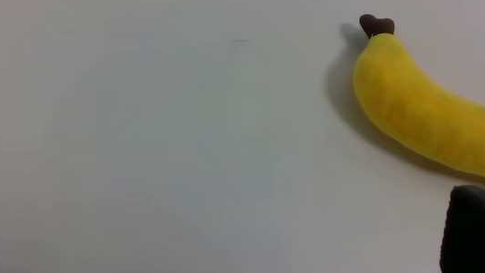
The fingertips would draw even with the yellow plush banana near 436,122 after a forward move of 23.2 centimeters.
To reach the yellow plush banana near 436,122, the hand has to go right.
